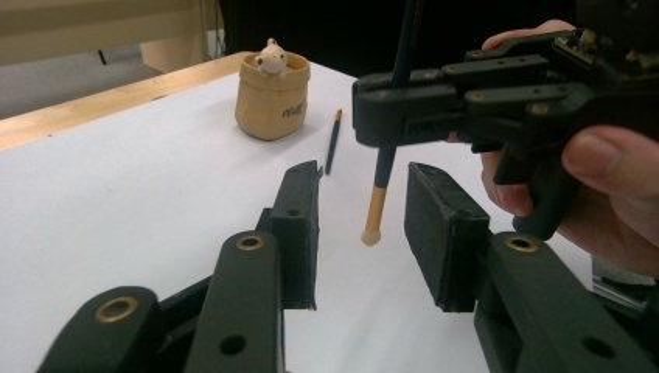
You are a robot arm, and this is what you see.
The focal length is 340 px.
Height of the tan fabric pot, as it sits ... 7.4 centimetres.
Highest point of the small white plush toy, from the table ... 10.2 centimetres.
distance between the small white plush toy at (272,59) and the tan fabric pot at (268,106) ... 5.1 centimetres.
